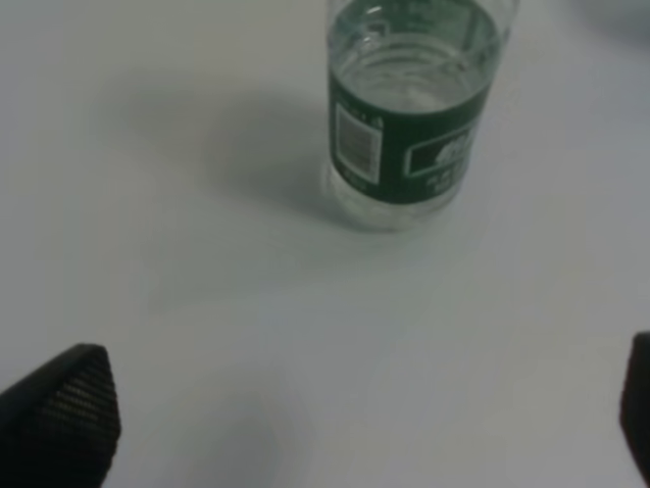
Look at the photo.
The camera's distance to the surface at (207,236) comes out to 23.2 cm.
From the viewpoint of this photo, the surface at (51,249) is 22.7 cm away.
In this photo, of the surface at (440,228) and the surface at (566,108), the more distant one is the surface at (566,108).
Taking depth into account, the surface at (445,239) and the surface at (207,236) are 9.0 cm apart.
The camera sees the surface at (114,330) at a depth of 20.9 cm.
